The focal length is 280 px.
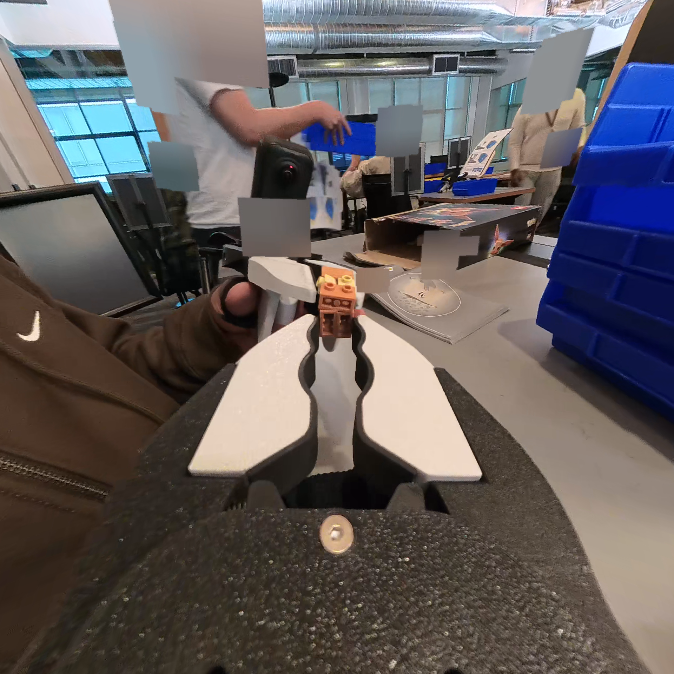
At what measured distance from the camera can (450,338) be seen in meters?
0.33

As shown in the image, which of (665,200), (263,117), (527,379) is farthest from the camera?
(263,117)

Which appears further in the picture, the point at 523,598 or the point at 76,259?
the point at 76,259

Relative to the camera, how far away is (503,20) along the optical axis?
4.48 meters

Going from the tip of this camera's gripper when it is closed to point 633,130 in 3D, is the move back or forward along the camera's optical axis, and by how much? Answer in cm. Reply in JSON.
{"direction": "forward", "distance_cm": 7.2}

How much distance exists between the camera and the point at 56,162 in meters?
3.05

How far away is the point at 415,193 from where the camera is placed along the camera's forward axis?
206.7 cm

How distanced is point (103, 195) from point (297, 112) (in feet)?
1.88

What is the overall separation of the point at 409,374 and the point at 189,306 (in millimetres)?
277

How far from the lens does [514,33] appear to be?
190.17 inches

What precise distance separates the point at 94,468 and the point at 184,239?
214.9 centimetres

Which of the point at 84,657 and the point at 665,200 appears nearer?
the point at 84,657

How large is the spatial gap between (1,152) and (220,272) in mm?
3152

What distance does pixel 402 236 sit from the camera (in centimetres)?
74.2

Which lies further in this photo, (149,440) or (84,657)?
(149,440)

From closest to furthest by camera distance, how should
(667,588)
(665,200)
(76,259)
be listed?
(667,588)
(665,200)
(76,259)

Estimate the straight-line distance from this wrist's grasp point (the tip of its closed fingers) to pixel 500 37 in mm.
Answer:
7507

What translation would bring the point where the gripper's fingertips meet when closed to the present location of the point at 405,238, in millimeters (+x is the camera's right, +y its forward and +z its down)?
(184, 608, -252)

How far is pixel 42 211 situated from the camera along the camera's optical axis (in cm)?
62.2

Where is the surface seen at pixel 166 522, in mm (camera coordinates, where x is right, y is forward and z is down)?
(-32, 54, 35)

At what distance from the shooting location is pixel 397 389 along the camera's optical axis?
0.09m

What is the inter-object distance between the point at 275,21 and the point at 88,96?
310.1cm

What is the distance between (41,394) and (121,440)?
2.04 inches

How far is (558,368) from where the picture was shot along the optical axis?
0.27 metres

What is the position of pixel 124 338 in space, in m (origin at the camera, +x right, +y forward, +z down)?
(-0.241, 0.320, 0.001)

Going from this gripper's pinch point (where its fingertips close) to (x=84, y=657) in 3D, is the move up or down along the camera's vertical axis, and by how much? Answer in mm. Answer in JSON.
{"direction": "down", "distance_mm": 50}

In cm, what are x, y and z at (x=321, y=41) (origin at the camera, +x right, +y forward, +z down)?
(-23.5, 435.1, -454.5)
